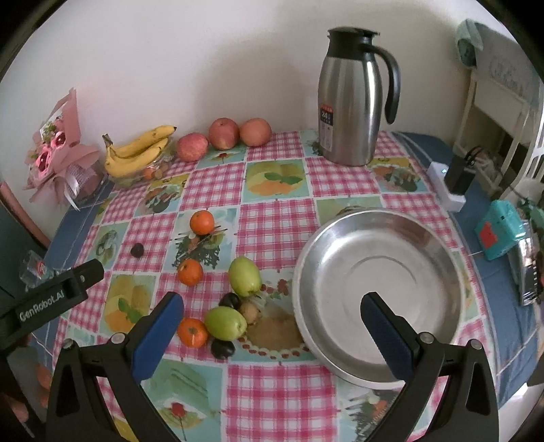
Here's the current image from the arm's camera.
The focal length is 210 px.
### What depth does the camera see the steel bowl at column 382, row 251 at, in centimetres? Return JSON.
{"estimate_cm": 27}

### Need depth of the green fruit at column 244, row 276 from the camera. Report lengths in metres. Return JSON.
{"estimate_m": 0.24}

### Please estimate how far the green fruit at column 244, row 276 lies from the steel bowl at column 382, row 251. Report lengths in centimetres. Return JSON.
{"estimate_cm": 19}

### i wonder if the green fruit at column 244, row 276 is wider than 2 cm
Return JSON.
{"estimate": true}

